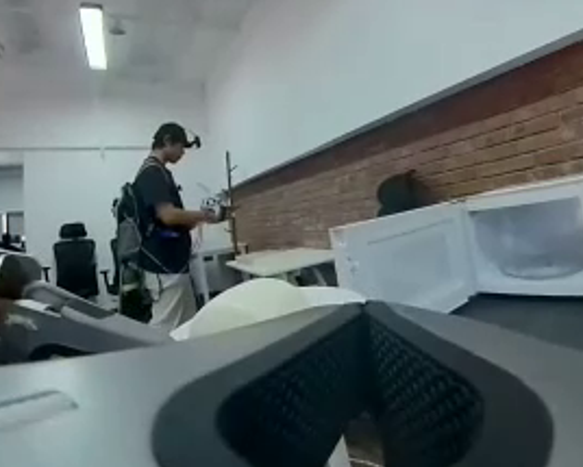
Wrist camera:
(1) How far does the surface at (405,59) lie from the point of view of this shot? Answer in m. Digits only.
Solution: 1.25
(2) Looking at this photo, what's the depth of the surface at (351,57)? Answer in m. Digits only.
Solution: 1.59
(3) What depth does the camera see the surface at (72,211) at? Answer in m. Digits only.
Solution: 4.04
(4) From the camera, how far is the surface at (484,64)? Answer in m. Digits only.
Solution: 0.92
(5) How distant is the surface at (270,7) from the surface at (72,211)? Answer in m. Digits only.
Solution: 3.46
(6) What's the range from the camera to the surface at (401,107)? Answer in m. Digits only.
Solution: 1.34
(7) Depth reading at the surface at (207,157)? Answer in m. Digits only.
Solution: 4.51
